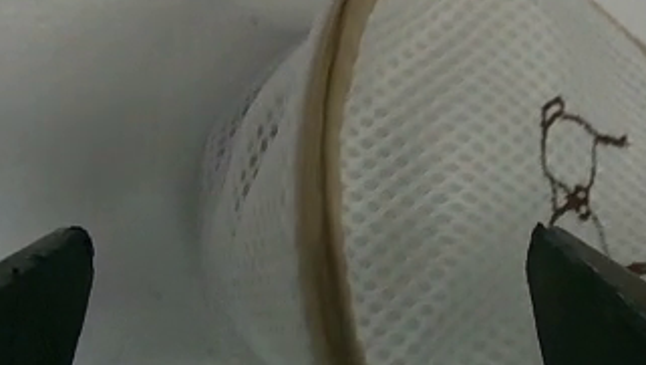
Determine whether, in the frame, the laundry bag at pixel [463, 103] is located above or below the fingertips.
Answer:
Above.
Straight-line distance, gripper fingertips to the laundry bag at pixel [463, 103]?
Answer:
59 millimeters.
